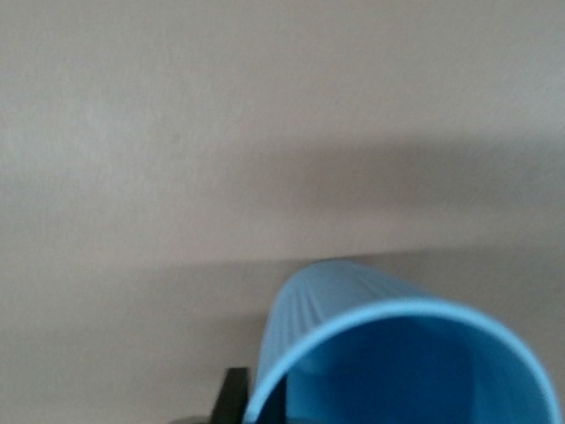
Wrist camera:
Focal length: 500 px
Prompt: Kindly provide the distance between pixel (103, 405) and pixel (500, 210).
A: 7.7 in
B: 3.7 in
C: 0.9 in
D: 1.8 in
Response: A

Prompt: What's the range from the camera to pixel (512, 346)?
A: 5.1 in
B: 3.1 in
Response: A

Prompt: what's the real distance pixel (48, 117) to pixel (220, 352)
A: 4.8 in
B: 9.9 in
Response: A

